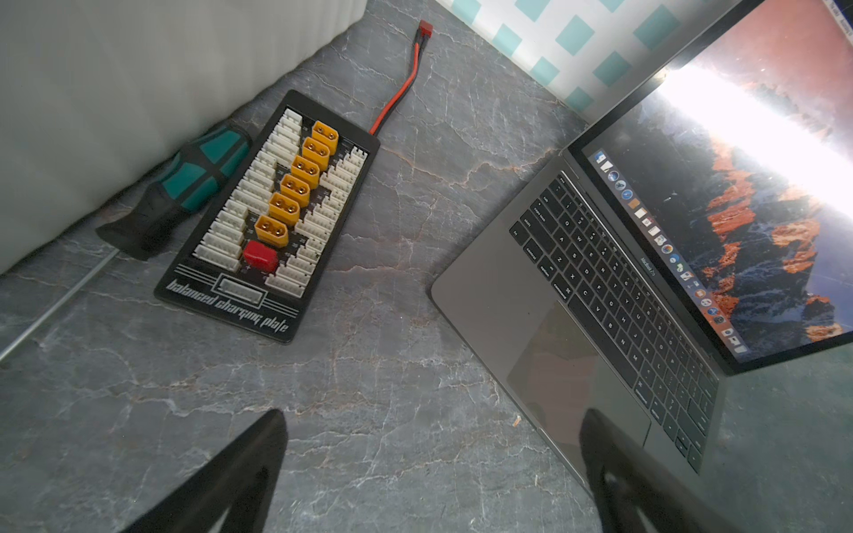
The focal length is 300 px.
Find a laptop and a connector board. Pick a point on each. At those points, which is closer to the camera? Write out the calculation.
Laptop: at (659, 272), depth ≈ 31.6 cm
Connector board: at (247, 267), depth ≈ 16.1 cm
Compare the depths: 16.1 < 31.6
Closer: connector board
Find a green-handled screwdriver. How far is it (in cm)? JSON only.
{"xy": [202, 165], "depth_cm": 15.9}
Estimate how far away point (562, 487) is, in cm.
22.0
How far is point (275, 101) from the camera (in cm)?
20.9
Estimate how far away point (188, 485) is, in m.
0.066
